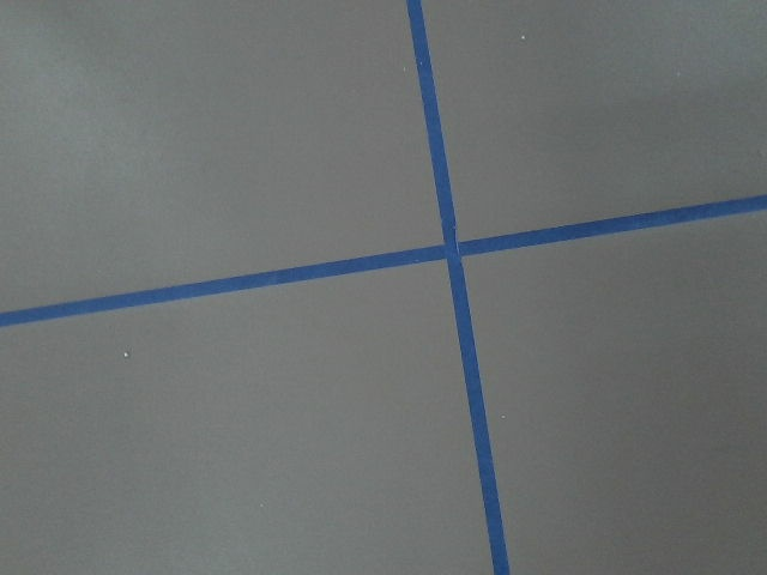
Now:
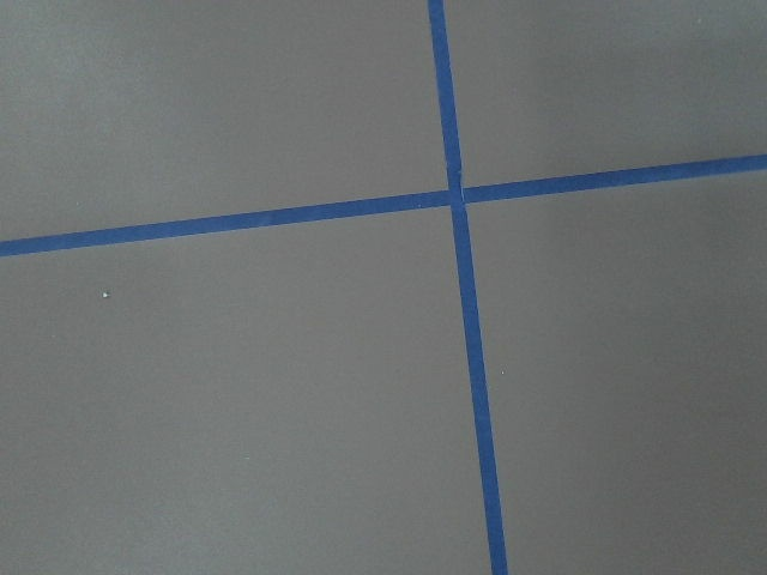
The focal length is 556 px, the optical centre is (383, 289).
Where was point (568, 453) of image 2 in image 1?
[573, 496]
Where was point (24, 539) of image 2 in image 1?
out of view
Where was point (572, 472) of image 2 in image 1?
[578, 515]
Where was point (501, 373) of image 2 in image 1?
[503, 419]
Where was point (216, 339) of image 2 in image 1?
[229, 395]
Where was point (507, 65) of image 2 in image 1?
[495, 124]
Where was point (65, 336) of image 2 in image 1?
[89, 396]
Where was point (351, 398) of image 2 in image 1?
[359, 448]
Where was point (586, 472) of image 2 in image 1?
[592, 515]
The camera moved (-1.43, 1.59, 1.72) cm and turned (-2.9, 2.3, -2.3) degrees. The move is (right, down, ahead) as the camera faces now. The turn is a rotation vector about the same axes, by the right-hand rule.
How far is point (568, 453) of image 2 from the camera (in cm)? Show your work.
Same point in image 1: (573, 496)
Lens distortion: small
Corrected for the turn = (573, 496) rotated by (2.9, -2.3, 2.3) degrees = (538, 469)
Disparity in x = 538 - 568 = -30 px
Pixels from centre = 538 - 383 = 155 px
Depth = (focal length × move right - pixels from centre × move ahead) / disparity = (556 × (-1.43) - 155 × 1.72) / (-30) = (-795.08 - 266.6) / (-30) = -1061.68 / (-30) = 35.4 cm
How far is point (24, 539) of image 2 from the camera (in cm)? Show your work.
Same point in image 1: out of view, so can't triangulate
Depth ≈ 36.6 cm
